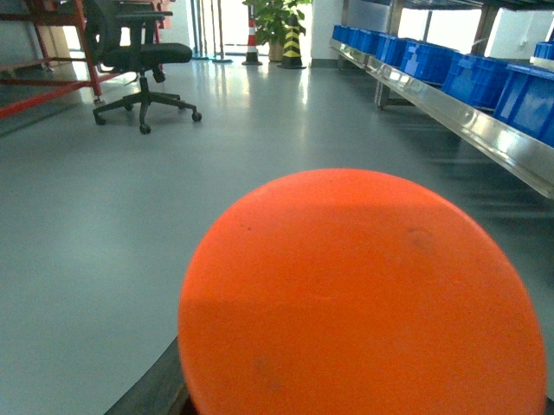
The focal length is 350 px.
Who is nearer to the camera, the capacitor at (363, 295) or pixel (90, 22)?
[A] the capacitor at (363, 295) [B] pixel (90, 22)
A
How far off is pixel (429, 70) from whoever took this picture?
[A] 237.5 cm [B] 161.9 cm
B
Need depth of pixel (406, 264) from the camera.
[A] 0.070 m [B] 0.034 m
A
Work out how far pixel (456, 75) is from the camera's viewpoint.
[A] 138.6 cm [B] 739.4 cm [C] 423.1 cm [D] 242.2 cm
A
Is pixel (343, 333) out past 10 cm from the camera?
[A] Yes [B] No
B
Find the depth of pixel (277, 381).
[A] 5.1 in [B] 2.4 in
B
